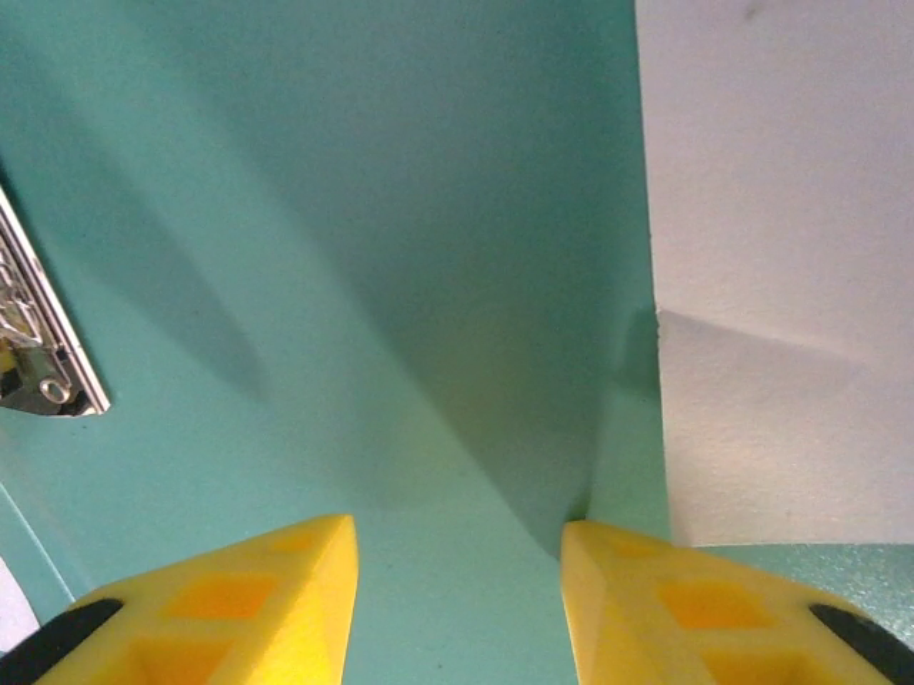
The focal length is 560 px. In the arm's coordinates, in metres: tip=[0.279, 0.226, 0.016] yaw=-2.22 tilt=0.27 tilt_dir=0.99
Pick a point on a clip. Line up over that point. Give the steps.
Clip: at (36, 343)
Spot straight below the gripper: (469, 522)
Error right in the image ≈ -0.081 m
Error up in the image ≈ 0.026 m
Image right, in the arm's axes = (cos(yaw), sin(yaw)) = (cos(-2.22), sin(-2.22)) = (-0.605, -0.797)
Image up, in the arm's axes = (-sin(yaw), cos(yaw)) = (0.797, -0.605)
Move = error right × image right + error up × image up = -0.081 × (-0.605, -0.797) + 0.026 × (0.797, -0.605) = (0.070, 0.049) m
Target = tip + move = (0.279, 0.226) + (0.070, 0.049) = (0.349, 0.275) m
Length of the move = √(0.070² + 0.049²) = 0.085 m
Lined up to begin with (within 0.02 m)? 0.085 ≥ 0.02, so no
